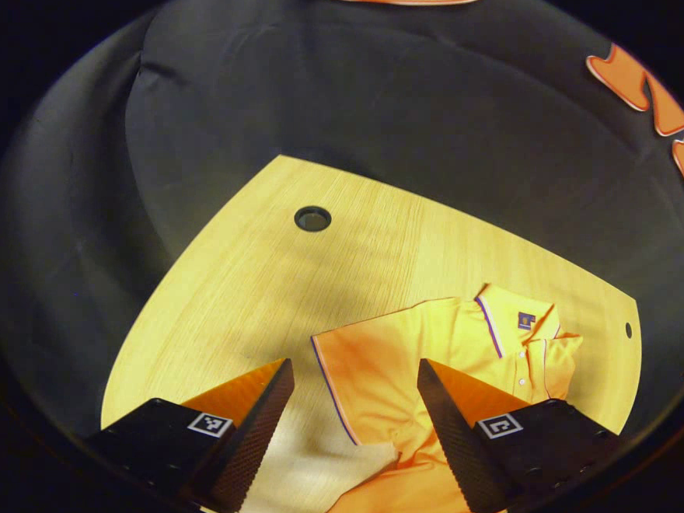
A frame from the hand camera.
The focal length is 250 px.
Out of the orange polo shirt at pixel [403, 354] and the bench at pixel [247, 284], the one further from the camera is the bench.
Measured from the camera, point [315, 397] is 22.5cm away.
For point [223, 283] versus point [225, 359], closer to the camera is point [225, 359].
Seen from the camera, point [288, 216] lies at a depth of 37.9cm.
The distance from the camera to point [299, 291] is 30.3cm.
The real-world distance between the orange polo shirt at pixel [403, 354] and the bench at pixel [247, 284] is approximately 21.2cm.
